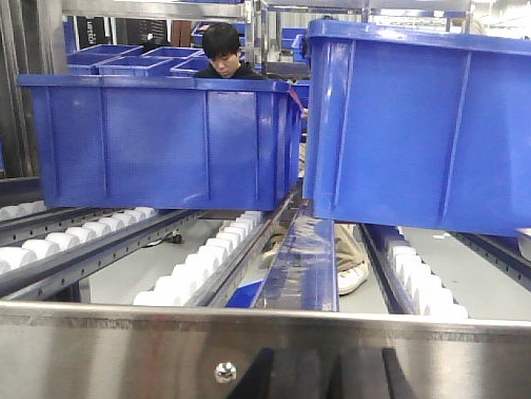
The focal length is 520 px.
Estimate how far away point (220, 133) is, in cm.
71.3
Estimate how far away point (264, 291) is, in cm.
29.8
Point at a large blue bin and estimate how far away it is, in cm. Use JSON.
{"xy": [482, 134], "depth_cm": 47.4}
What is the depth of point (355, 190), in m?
0.492
